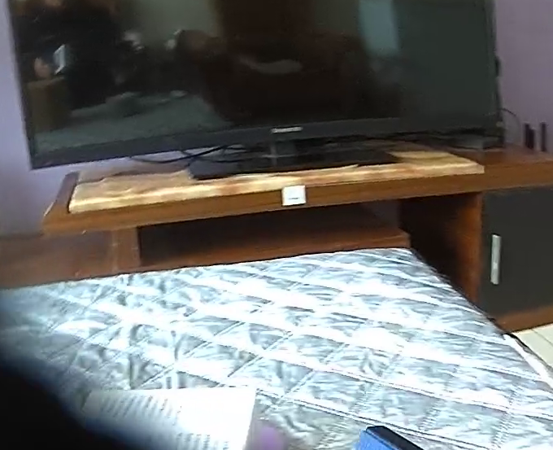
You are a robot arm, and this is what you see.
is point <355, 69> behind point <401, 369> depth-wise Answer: yes
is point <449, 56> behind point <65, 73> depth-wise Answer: yes
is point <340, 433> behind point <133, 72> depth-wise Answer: no
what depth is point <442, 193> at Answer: It's roughly 118.2 cm from the lens.
